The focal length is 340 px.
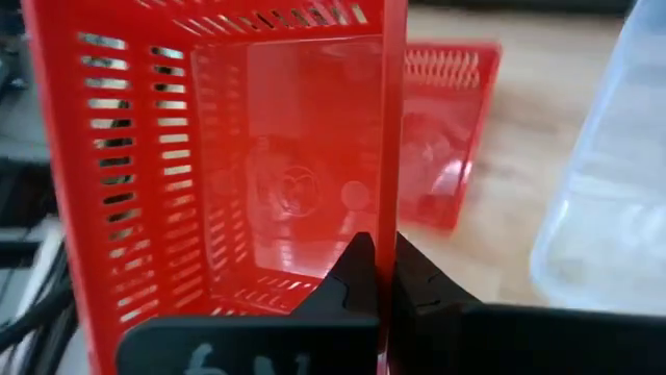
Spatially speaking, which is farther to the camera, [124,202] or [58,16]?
[124,202]

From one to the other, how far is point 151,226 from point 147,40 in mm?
90

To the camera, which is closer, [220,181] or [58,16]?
[58,16]

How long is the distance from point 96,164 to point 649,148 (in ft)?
1.22

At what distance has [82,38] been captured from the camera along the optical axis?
0.14 metres

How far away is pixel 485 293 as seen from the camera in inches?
11.49

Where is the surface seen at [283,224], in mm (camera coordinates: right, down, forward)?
(-28, 19, 181)

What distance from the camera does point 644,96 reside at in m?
0.27

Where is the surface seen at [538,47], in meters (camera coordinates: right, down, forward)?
(0.194, -0.135, 0.316)

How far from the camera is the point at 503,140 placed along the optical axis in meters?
0.31

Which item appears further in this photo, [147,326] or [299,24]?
[299,24]

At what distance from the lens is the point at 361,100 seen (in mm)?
159

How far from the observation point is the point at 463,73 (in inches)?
11.77

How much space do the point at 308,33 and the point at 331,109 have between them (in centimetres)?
3.6

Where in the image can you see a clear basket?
(614,188)

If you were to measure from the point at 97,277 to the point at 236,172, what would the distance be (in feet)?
0.26

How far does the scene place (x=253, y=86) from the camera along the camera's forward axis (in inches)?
6.76

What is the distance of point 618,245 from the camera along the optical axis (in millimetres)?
257
